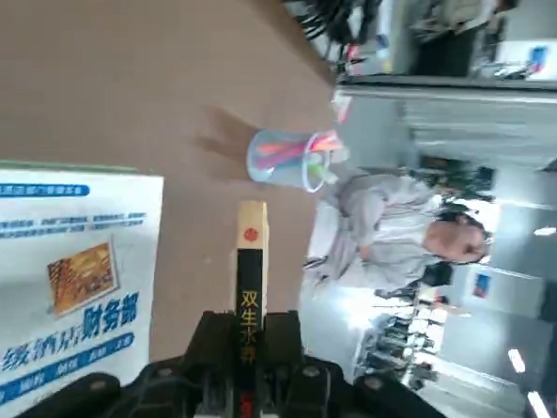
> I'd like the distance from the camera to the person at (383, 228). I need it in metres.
1.37 m.
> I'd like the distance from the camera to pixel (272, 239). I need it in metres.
0.68 m.
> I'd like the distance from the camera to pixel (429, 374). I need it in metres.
6.54 m.
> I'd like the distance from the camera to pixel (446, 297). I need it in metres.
6.62 m.
